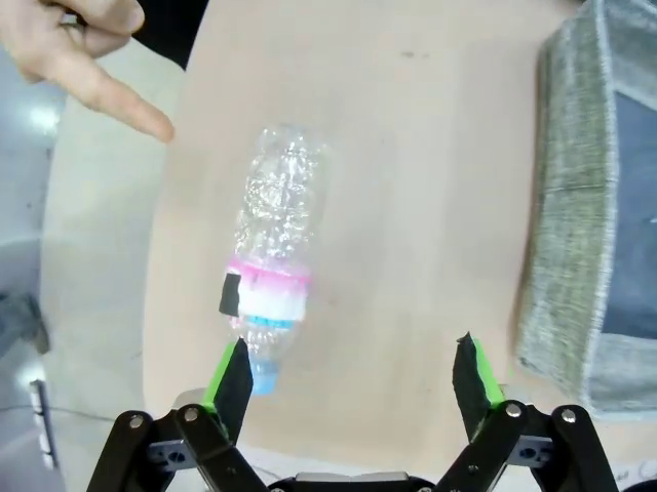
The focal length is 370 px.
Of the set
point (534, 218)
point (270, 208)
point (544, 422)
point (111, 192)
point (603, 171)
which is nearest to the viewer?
point (544, 422)

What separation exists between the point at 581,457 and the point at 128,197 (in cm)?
141.3

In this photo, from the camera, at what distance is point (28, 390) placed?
1.31 meters

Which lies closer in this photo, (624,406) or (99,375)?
(624,406)

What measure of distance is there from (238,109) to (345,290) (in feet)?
0.51

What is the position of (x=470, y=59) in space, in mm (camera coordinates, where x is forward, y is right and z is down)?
(244, 106, -147)

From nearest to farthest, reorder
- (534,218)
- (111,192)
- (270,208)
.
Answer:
(270,208) → (534,218) → (111,192)

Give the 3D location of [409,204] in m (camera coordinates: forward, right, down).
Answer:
(0.252, 0.054, -0.033)

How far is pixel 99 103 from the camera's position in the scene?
14.9 cm

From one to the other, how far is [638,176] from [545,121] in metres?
0.10

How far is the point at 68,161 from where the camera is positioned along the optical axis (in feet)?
4.01

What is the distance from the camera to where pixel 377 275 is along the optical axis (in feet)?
0.84

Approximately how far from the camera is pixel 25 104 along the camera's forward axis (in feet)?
4.05

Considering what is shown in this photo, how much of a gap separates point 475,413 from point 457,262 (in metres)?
0.16

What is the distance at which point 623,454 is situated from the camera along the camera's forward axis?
0.791ft

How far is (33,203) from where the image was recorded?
1246 mm

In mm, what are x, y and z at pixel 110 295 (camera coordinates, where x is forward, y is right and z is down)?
(1236, -837, 165)

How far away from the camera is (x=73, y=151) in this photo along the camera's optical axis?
4.001ft

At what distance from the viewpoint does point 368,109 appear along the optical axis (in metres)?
0.25

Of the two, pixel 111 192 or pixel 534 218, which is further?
pixel 111 192

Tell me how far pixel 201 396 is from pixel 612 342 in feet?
0.98

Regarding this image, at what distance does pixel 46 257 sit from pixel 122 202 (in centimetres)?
48.9
